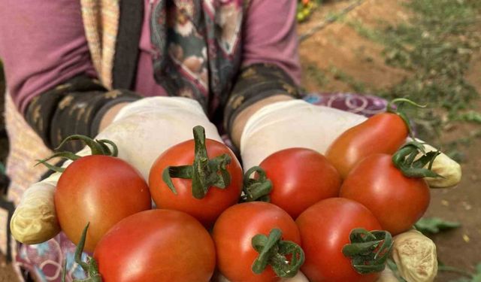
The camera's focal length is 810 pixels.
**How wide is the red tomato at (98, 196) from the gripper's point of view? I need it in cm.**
I'd put it at 5.9 centimetres.

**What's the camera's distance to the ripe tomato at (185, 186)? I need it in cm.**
Estimated at 50.7 centimetres.

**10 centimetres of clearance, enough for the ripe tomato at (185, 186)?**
yes

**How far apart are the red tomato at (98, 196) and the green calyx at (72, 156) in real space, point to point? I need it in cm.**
The distance is about 5.0 centimetres.

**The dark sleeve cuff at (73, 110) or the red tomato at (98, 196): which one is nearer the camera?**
The red tomato is nearer the lens.

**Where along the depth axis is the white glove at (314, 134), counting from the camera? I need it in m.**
0.662 metres, roughly.

